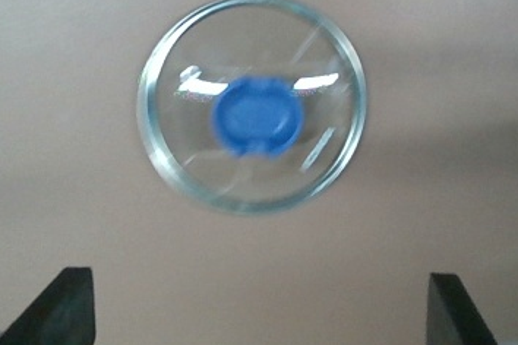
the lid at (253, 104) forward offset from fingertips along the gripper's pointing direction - 9 inches
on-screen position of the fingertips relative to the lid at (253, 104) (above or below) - below
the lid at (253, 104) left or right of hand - left
